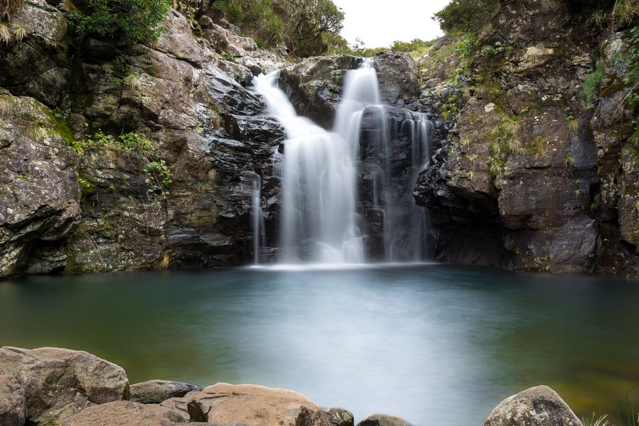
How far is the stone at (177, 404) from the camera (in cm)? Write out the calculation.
Endpoints: (160, 405), (199, 391)
True span ~ 30.9 cm
Apparent span = sqrt((199 - 160)**2 + (405 - 391)**2) = 41 px
Focal length ~ 400 px
Depth = focal length * true span / apparent span = 400 * 30.9 / 41 = 301.5 cm
